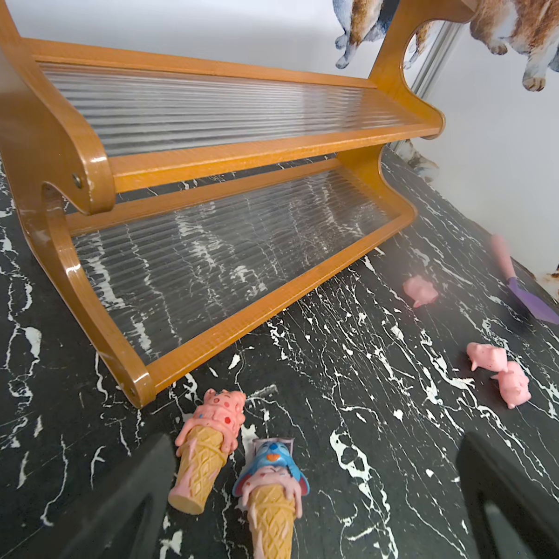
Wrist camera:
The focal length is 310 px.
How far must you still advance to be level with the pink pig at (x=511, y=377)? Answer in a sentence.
It's 217 millimetres.

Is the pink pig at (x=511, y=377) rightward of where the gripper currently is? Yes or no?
yes

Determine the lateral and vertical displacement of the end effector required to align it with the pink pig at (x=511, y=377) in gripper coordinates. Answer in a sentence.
Go 232 millimetres right and 184 millimetres down.

